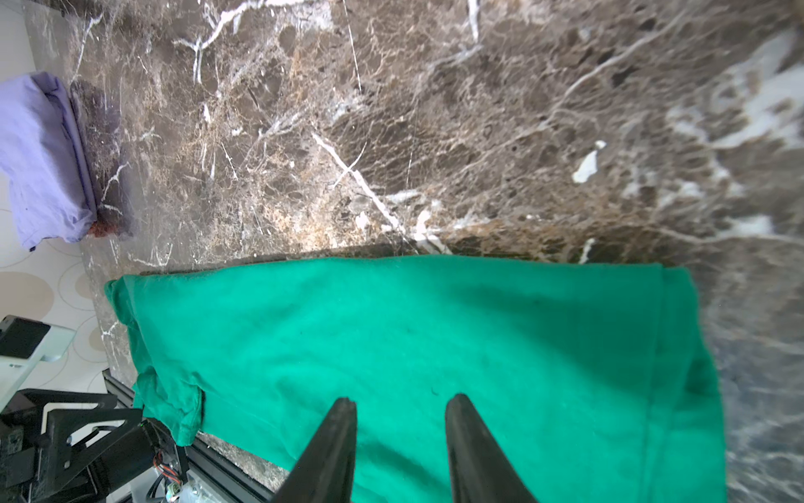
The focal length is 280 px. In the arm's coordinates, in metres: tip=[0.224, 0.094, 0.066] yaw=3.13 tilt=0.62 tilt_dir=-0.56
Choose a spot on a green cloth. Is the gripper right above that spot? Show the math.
Green cloth: at (573, 353)
Where the gripper would land: (458, 343)
Gap right in the picture ≈ 0.049 m
Gap up in the picture ≈ 0.010 m (measured in the arm's xy plane; from this camera angle, the point appears below the landing spot)
Picture right, in the arm's axes = (cos(yaw), sin(yaw)) = (cos(3.13), sin(3.13)) = (-1.000, 0.012)
Picture up, in the arm's axes = (-sin(yaw), cos(yaw)) = (-0.012, -1.000)
Move = gap right × picture right + gap up × picture up = 0.049 × (-1.000, 0.012) + 0.010 × (-0.012, -1.000) = (-0.049, -0.009) m
Goal = tip + move = (0.224, 0.094) + (-0.049, -0.009) = (0.175, 0.085) m
Length of the move = √((-0.049)² + (-0.009)²) = 0.050 m
Lined up (within 0.02 m)? 0.050 ≥ 0.02, so no
